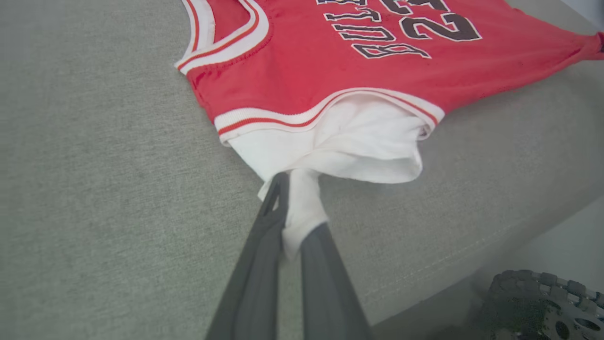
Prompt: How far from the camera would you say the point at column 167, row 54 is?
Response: Around 7.8 in

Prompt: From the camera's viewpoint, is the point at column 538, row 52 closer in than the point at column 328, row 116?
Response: No

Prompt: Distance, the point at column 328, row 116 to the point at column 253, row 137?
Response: Around 2.1 in

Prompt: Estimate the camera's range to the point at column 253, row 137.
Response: Around 6.2 in

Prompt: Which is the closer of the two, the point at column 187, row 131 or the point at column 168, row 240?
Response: The point at column 168, row 240

